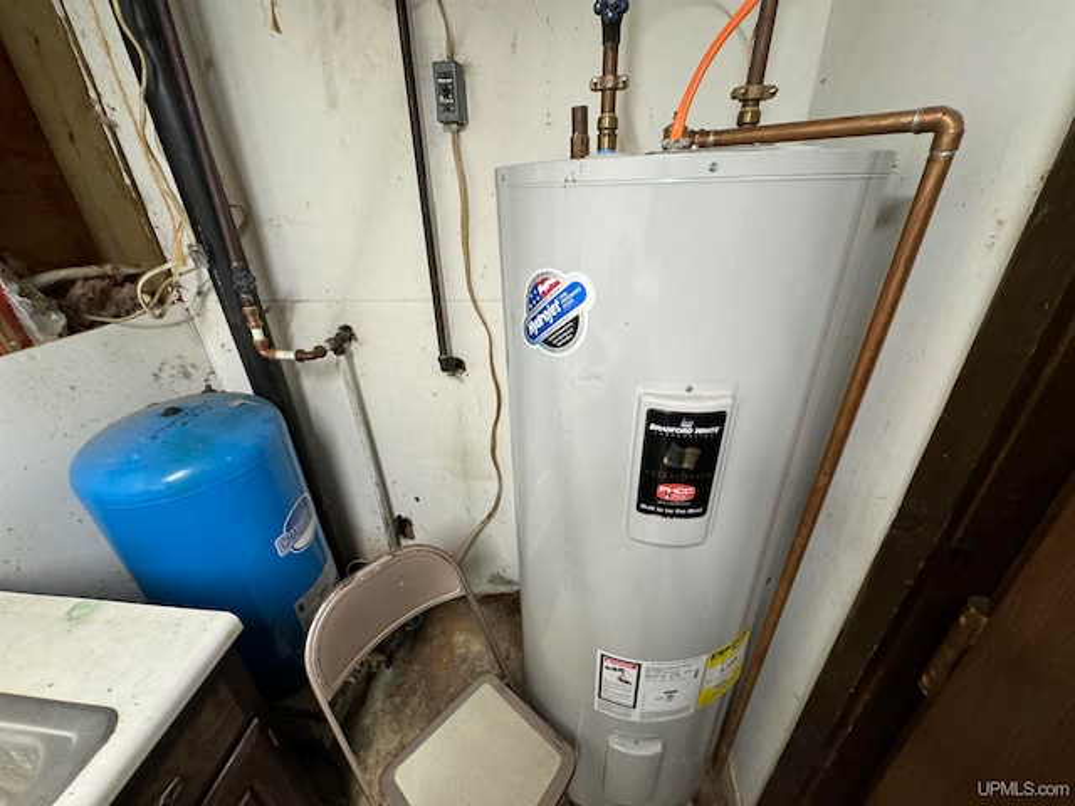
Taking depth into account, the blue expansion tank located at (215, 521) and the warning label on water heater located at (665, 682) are 81 cm apart.
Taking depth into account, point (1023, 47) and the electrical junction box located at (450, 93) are 77 cm apart.
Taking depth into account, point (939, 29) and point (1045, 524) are 56 cm apart.
